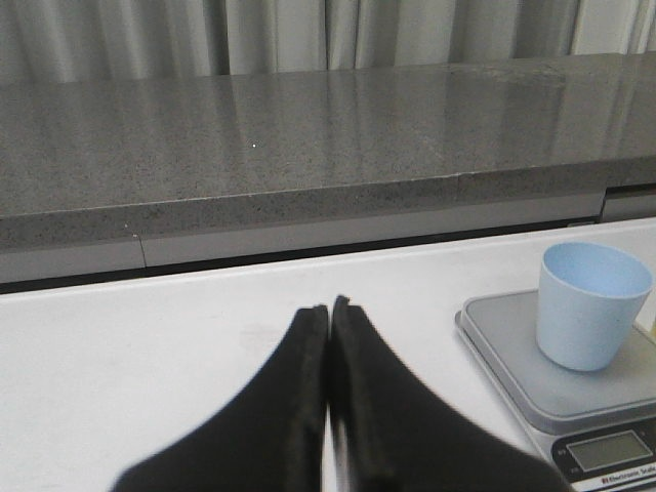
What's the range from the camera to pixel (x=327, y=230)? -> About 0.604 m
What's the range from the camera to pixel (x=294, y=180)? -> About 0.585 m
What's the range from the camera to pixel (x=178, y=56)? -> About 1.085 m
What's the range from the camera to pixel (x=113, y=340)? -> About 0.491 m
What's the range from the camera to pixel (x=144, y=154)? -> About 0.672 m
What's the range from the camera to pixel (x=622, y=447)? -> About 0.351 m
